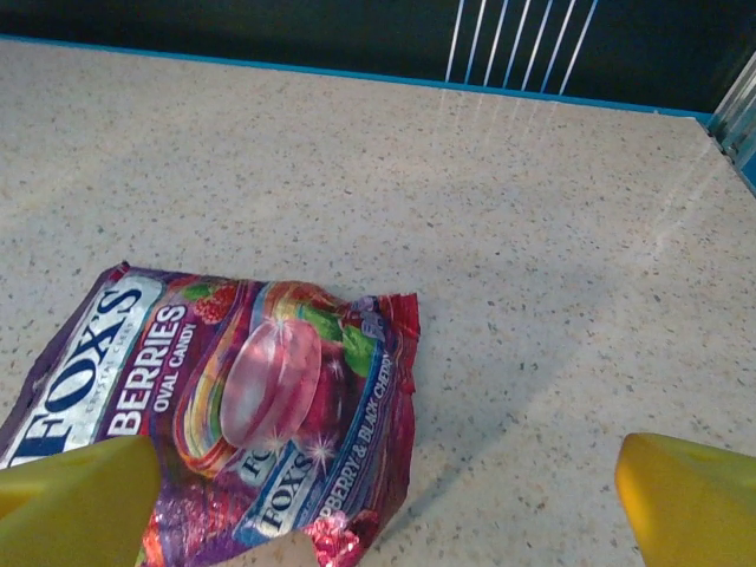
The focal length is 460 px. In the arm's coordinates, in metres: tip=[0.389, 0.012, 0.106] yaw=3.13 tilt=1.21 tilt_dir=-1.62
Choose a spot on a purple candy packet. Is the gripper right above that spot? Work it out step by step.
Purple candy packet: pixel (242, 396)
Spot straight below the gripper: (365, 545)
Gap right in the image ≈ -0.043 m
Gap up in the image ≈ 0.042 m
Image right, in the arm's axes = (cos(yaw), sin(yaw)) = (cos(3.13), sin(3.13)) = (-1.000, 0.012)
Image up, in the arm's axes = (-sin(yaw), cos(yaw)) = (-0.012, -1.000)
Move = gap right × image right + gap up × image up = -0.043 × (-1.000, 0.012) + 0.042 × (-0.012, -1.000) = (0.042, -0.043) m
Target = tip + move = (0.389, 0.012) + (0.042, -0.043) = (0.431, -0.031) m
Distance to move = √(0.042² + (-0.043)²) = 0.060 m
Lined up (within 0.02 m)? 0.060 ≥ 0.02, so no
